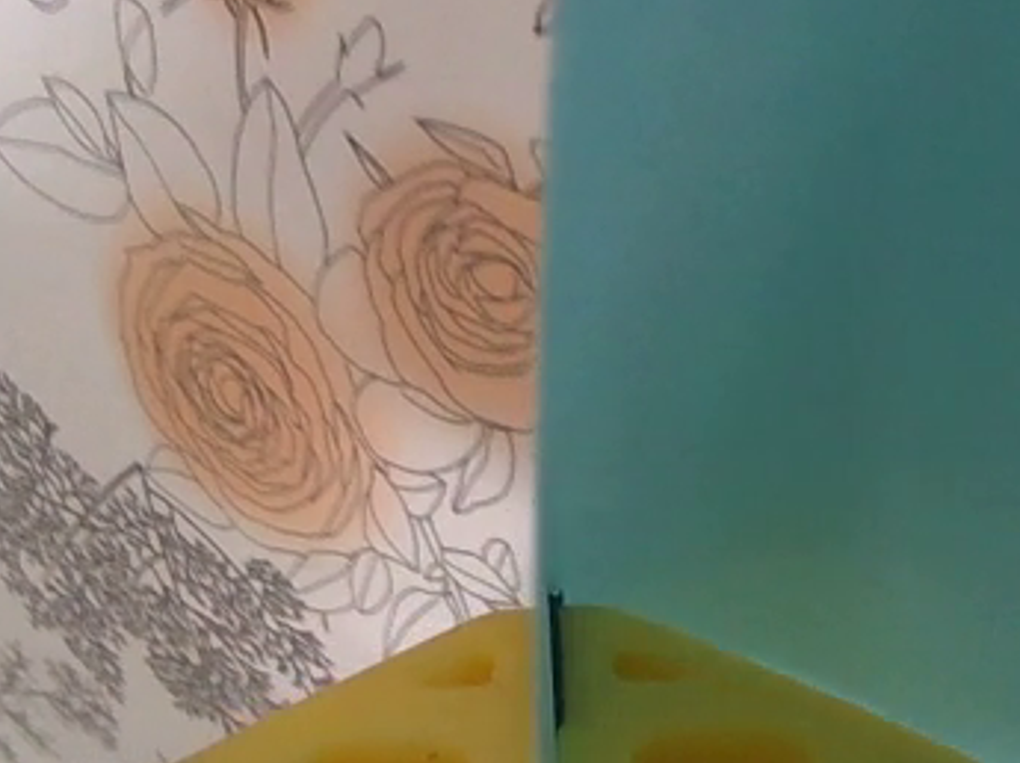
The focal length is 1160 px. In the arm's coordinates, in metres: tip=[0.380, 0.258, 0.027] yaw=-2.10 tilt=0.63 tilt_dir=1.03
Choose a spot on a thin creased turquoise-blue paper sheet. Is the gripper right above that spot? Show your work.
Thin creased turquoise-blue paper sheet: at (1012, 350)
Going straight down, the gripper lands at: (641, 567)
Offset right in the image ≈ 0.027 m
Offset up in the image ≈ 0.031 m
Image right, in the arm's axes = (cos(yaw), sin(yaw)) = (cos(-2.10), sin(-2.10)) = (-0.505, -0.863)
Image up, in the arm's axes = (-sin(yaw), cos(yaw)) = (0.863, -0.505)
Move = offset right · image right + offset up · image up = 0.027 · (-0.505, -0.863) + 0.031 · (0.863, -0.505) = (0.013, -0.039) m
New position = tip + move = (0.380, 0.258) + (0.013, -0.039) = (0.393, 0.219) m
Length of the move = √(0.013² + (-0.039)²) = 0.041 m
Lined up (within 0.02 m)? 0.041 ≥ 0.02, so no
